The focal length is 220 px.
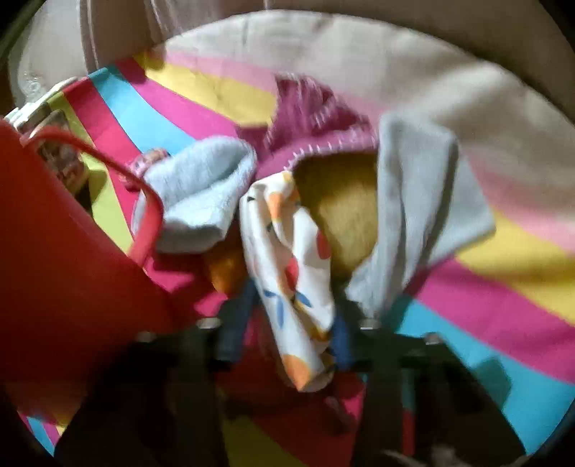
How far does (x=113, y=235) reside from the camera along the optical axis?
0.156m

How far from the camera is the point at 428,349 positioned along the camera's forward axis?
6.1 cm

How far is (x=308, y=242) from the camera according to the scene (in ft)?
0.317

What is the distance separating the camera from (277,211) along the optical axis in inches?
3.91

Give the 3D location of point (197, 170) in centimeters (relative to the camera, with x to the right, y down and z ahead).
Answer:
(-6.4, -4.0, 14.0)

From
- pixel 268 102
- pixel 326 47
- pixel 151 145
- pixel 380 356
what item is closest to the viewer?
pixel 380 356

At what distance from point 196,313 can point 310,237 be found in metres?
0.094

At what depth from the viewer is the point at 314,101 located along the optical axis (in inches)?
4.88

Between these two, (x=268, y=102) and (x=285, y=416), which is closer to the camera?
(x=285, y=416)

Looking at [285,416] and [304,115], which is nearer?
[285,416]

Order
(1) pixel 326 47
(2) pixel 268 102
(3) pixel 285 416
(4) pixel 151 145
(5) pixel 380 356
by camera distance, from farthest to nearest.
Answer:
(4) pixel 151 145 > (2) pixel 268 102 > (1) pixel 326 47 > (3) pixel 285 416 > (5) pixel 380 356

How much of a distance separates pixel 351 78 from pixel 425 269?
12.6cm

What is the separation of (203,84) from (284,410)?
0.935 ft

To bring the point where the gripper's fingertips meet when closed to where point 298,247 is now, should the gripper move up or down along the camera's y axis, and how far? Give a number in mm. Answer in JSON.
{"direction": "up", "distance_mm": 28}

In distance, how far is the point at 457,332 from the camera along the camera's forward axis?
9.1 cm

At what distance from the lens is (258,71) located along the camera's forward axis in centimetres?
14.5

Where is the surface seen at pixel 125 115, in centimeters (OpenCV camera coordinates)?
(-27.8, -19.1, 26.2)

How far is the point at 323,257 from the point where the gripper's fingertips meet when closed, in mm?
40

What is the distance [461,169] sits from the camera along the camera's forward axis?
9.0cm

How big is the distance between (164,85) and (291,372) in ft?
1.183

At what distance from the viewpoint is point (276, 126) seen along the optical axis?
14.9 cm

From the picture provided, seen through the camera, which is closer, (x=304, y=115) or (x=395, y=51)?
(x=395, y=51)

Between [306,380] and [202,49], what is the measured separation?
286 millimetres

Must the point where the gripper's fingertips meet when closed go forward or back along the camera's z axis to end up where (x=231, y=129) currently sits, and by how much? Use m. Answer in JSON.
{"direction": "forward", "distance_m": 0.059}

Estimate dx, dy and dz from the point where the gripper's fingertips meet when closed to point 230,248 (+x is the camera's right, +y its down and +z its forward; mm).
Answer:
(-38, -24, 3)

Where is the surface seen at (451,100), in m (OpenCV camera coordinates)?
(0.088, -0.070, 0.082)

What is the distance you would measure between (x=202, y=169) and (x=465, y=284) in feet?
0.606
